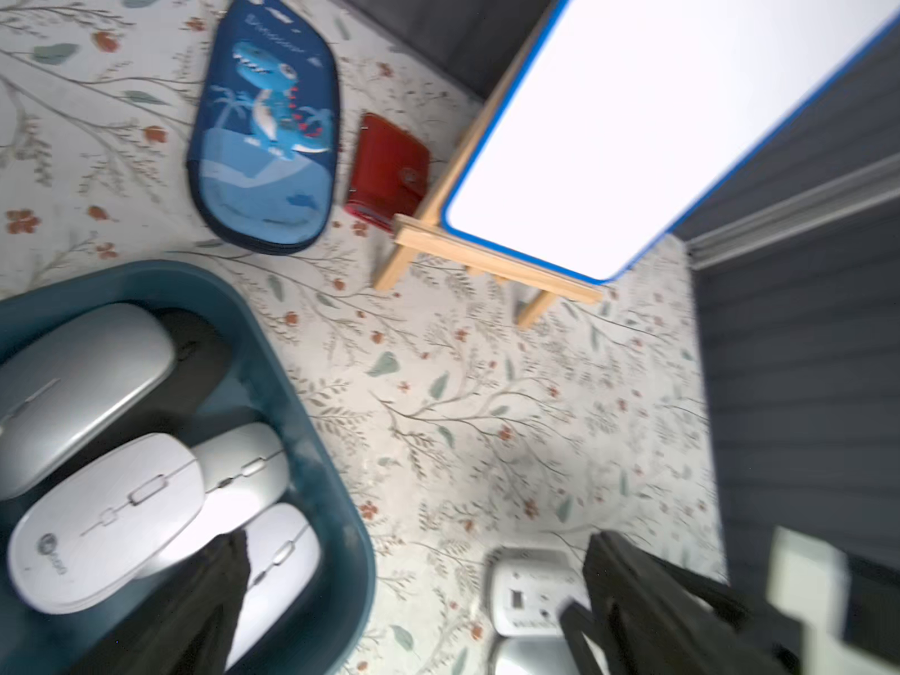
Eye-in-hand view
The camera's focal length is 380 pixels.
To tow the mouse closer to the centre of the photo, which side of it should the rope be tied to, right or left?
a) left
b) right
b
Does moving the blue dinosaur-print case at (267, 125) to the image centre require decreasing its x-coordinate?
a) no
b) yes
a
